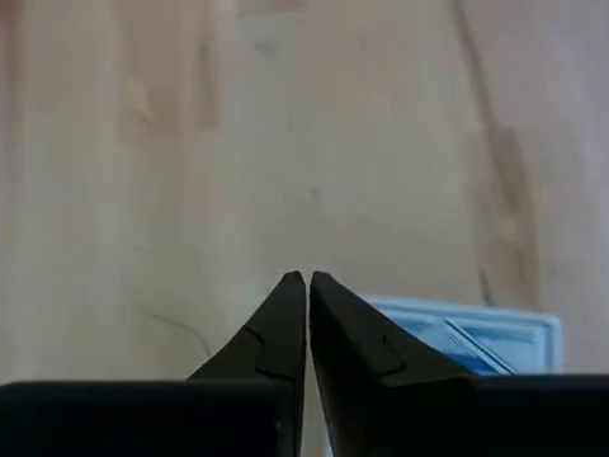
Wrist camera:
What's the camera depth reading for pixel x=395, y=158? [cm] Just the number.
15.9
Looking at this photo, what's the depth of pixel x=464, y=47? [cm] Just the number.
16.6
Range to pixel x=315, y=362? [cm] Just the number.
9.8
